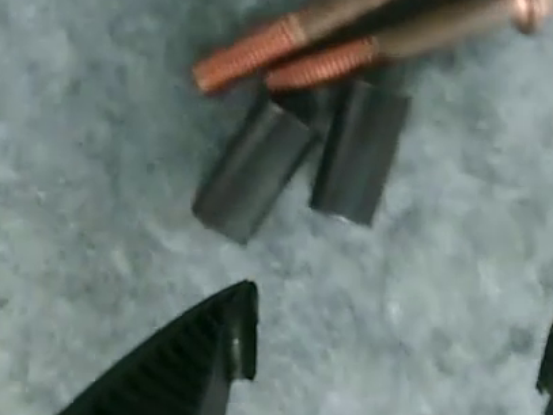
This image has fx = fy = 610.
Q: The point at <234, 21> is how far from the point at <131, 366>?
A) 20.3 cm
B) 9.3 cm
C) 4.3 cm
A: B)
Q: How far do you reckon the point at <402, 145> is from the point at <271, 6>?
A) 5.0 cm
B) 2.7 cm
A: A)
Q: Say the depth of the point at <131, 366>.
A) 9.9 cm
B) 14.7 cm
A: A)
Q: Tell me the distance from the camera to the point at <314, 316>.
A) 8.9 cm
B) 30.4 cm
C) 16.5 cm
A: C)
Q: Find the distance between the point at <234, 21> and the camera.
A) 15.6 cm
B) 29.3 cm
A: A)
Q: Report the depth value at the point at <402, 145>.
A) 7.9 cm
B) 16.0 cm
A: B)
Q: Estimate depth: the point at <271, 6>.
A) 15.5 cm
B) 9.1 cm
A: A)
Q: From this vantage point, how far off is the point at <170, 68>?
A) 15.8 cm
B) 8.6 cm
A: A)
